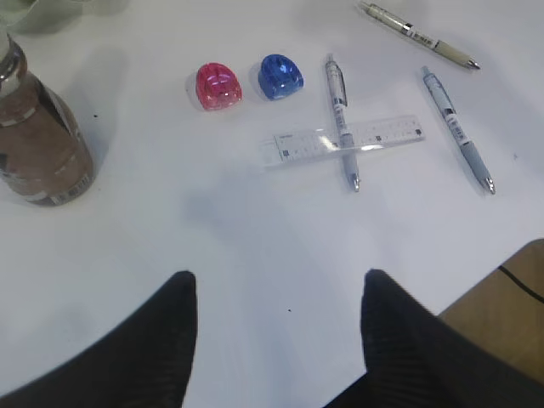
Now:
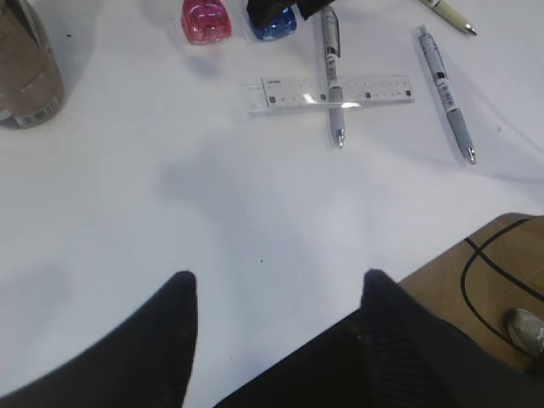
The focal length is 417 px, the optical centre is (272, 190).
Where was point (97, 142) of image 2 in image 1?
[126, 210]
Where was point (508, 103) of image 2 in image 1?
[521, 130]
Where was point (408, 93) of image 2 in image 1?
[418, 131]
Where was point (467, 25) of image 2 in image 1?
[470, 61]
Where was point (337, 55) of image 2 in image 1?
[344, 104]
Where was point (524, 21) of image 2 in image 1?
[527, 49]
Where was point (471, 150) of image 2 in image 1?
[489, 180]
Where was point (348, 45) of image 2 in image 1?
[354, 93]
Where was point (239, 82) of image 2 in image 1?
[253, 140]
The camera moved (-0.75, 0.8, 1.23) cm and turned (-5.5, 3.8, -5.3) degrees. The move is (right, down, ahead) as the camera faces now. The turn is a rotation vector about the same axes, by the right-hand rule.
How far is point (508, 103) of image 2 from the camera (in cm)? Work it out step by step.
Match in image 1: (521, 130)
Lens distortion: small
With the camera's turn undone = (521, 130) rotated by (5.5, -3.8, 5.3) degrees = (495, 113)
Shift in x = 495 - 508 = -13 px
Pixels from centre = 495 - 272 = 223 px
Depth = (focal length * move right - pixels from centre * move ahead) / shift = (417 * (-0.75) - 223 * 1.23) / (-13) = (-312.75 - 274.29) / (-13) = -587.04 / (-13) = 45.2 cm
